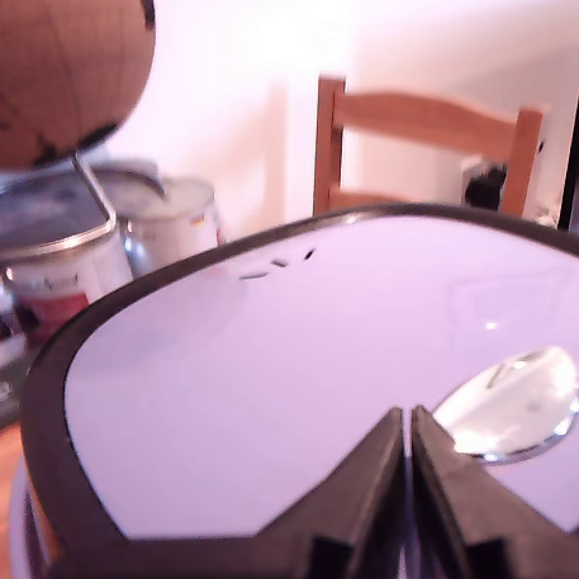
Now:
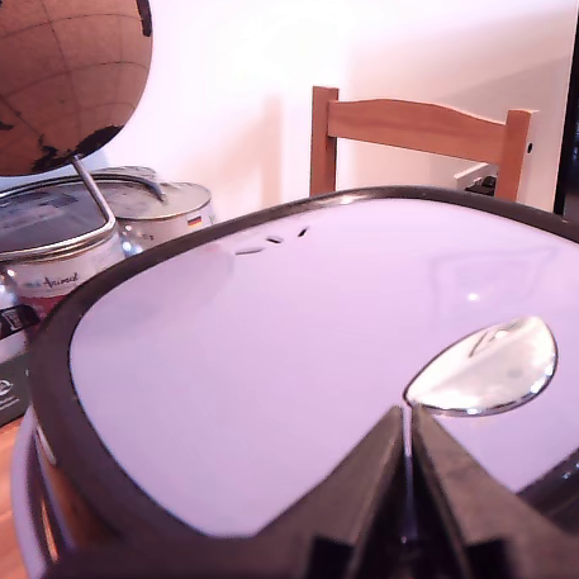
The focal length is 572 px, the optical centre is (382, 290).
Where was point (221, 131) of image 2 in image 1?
[224, 121]
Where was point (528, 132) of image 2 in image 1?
[540, 132]
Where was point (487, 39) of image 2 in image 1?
[497, 27]
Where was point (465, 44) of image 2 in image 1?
[475, 32]
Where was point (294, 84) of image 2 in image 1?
[298, 70]
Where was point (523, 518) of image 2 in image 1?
on the gripper
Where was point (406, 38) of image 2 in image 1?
[414, 26]
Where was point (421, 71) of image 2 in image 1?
[429, 60]
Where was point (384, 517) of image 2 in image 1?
on the gripper
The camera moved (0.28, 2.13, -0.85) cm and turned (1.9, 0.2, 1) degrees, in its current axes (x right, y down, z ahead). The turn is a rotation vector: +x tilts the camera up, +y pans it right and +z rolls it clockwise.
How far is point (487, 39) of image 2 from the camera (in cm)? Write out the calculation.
Same point in image 1: (497, 27)
Lens distortion: small
With the camera's turn undone = (497, 27) rotated by (-1.9, -0.2, -1) degrees = (489, 48)
Disparity in y = 48 - 39 = 9 px, too small to triangulate
Depth by eye: about 111.6 cm
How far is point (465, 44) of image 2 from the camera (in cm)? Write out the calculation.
Same point in image 1: (475, 32)
Lens distortion: small
With the camera's turn undone = (475, 32) rotated by (-1.9, -0.2, -1) degrees = (467, 53)
Disparity in y = 53 - 44 = 9 px, too small to triangulate
Depth by eye: about 107.2 cm
